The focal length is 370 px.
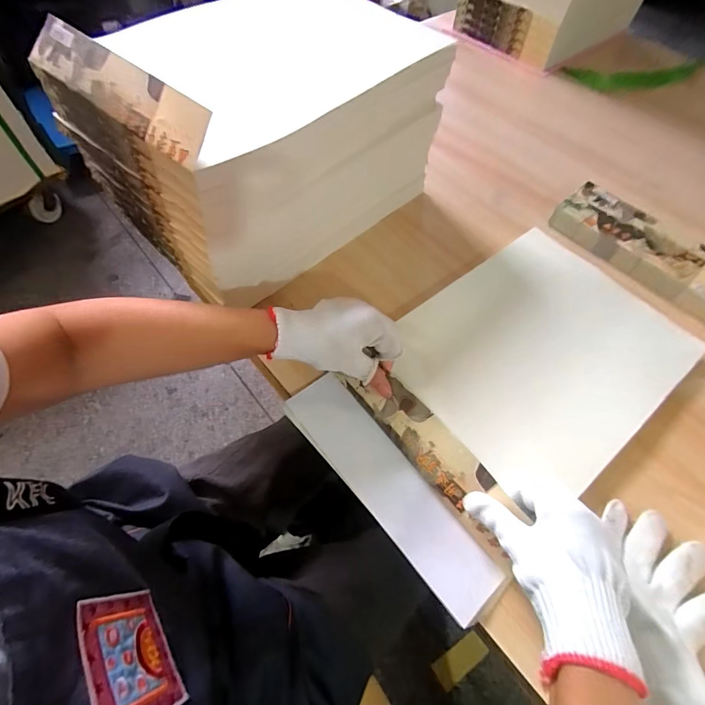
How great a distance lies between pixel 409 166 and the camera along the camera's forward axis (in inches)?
20.97

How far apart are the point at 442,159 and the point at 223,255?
0.45 meters

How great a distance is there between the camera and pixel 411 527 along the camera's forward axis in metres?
0.35

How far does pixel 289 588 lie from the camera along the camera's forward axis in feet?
1.54

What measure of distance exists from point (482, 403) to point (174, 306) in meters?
0.33

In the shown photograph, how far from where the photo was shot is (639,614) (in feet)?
1.01

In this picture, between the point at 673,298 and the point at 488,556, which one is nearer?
the point at 488,556

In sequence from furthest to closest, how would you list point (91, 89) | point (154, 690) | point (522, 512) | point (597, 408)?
point (597, 408), point (91, 89), point (522, 512), point (154, 690)

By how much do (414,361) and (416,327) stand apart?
0.05 metres

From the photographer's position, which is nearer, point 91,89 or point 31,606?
point 31,606

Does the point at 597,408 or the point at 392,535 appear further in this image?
the point at 597,408

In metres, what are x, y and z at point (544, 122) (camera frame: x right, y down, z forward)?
(0.364, -0.436, 0.717)

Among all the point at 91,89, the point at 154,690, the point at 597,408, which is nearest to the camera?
the point at 154,690

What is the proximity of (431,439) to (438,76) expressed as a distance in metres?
0.42

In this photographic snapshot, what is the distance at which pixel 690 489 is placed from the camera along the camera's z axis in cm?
38.4

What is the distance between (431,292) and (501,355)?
122 millimetres

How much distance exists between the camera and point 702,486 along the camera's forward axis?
38.7cm

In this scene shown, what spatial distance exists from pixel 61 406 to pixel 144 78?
1.31 m

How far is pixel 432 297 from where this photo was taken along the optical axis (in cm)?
47.7

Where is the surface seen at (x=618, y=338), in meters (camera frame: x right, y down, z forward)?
(0.319, -0.017, 0.446)

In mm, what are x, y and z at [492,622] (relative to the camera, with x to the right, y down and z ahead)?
(120, 233, 315)

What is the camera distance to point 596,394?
41.3 centimetres

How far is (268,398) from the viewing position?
129.9 cm
